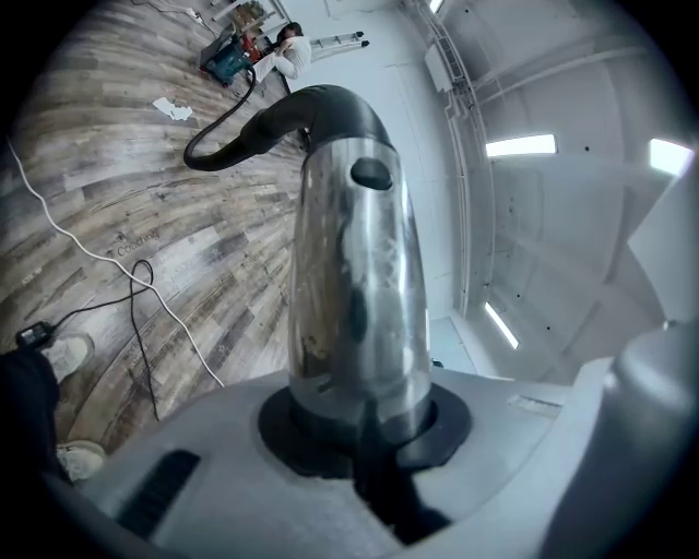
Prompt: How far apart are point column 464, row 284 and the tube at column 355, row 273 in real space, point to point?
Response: 15.2 feet

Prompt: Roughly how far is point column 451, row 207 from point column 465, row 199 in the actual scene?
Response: 1.9 feet

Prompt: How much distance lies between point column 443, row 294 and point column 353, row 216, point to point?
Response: 16.8 feet

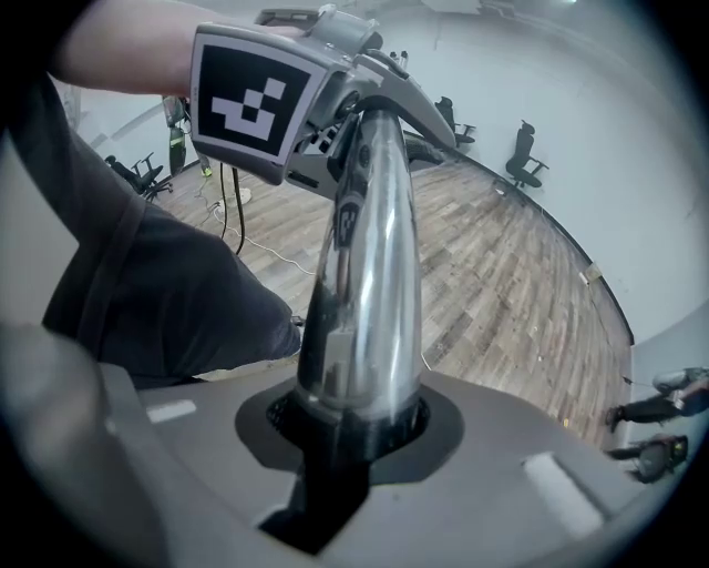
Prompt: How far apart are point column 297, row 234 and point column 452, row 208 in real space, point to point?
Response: 5.0 feet

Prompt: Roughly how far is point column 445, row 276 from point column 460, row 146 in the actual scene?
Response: 10.5 feet

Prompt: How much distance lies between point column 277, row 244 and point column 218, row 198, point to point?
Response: 3.9 feet

